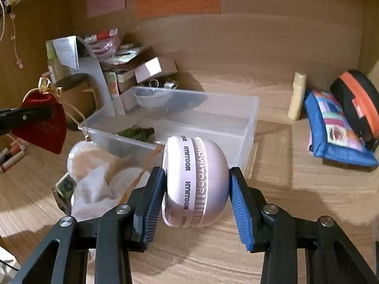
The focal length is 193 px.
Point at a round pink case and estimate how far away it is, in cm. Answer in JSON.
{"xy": [194, 181], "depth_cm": 9.7}
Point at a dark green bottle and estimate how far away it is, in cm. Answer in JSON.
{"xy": [135, 133], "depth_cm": 30.7}
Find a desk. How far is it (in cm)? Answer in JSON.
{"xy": [307, 199], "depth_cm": 21.7}
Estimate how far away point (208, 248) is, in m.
0.18
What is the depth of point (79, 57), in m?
0.37
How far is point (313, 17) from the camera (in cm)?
28.6
